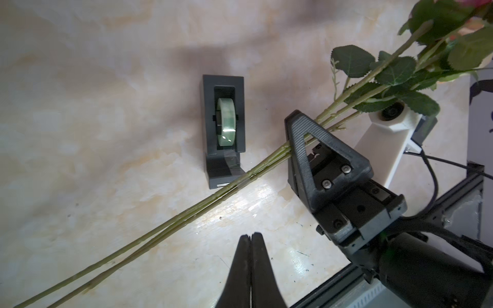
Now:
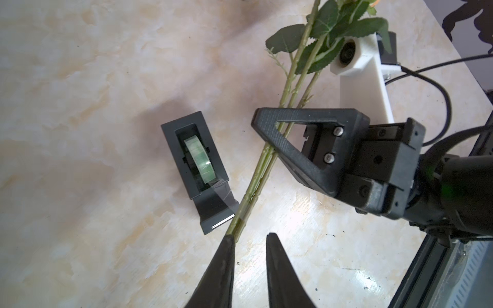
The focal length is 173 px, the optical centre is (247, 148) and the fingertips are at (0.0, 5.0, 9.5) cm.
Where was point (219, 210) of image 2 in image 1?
[224, 174]
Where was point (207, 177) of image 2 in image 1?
[226, 141]
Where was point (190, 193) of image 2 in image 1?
[209, 150]
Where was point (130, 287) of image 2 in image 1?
[124, 203]
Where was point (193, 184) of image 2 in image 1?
[215, 144]
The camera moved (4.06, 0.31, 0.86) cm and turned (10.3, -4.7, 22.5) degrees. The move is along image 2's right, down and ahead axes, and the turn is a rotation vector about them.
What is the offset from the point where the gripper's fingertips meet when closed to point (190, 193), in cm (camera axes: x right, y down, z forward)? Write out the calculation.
Match in image 1: (209, 150)
Lens distortion: small
Without the rotation = (209, 150) rotated by (-10.3, 4.7, -22.5) degrees = (232, 192)
Shift in x = 232 - 190 = 42 px
Pixels from centre = 232 - 247 = -15 px
Depth = (focal length · move right - pixels from centre · move ahead) / shift = (173 · 4.06 - (-15) · 0.86) / 42 = (702.38 - (-12.9)) / 42 = 715.28 / 42 = 17.0 cm
Right of the camera ≈ -5.7 cm
Down from the camera ≈ 4.2 cm
From the fingertips = (right, down, depth) - fingertips = (-5.7, 4.2, 17.0) - (0.0, 5.0, 9.5) = (-5.7, -0.8, 7.5) cm
Between the fingers? no
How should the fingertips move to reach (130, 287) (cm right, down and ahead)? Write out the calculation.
Match in image 1: (124, 203)
Lens distortion: small
Without the rotation = (124, 203) rotated by (-10.3, 4.7, -22.5) degrees = (170, 279)
Shift in x = 170 - 130 = 40 px
Pixels from centre = 170 - 247 = -77 px
Depth = (focal length · move right - pixels from centre · move ahead) / shift = (173 · 4.06 - (-77) · 0.86) / 40 = (702.38 - (-66.22)) / 40 = 768.6 / 40 = 19.2 cm
Right of the camera ≈ -13.1 cm
Down from the camera ≈ 14.6 cm
From the fingertips = (right, down, depth) - fingertips = (-13.1, 14.6, 19.2) - (0.0, 5.0, 9.5) = (-13.1, 9.6, 9.7) cm
Between the fingers? no
